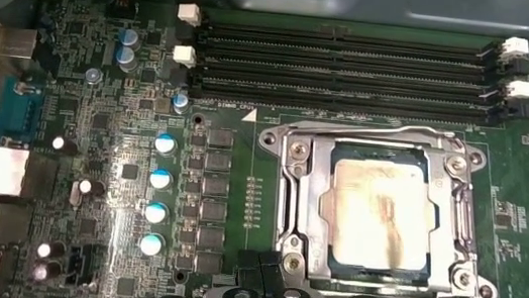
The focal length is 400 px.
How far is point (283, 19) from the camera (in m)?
0.193
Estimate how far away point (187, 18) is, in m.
0.174
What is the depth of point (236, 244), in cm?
16.6
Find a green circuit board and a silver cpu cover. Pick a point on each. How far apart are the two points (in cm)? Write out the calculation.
Green circuit board: at (114, 117), depth ≈ 17.8 cm
Silver cpu cover: at (377, 220), depth ≈ 16.3 cm
Offset across the image ≈ 11.9 cm
Depth offset = 17.8 - 16.3 = 1.5 cm
Total distance = √(offset across the image² + depth offset²) = √(11.9² + 1.5²) = 12.0 cm
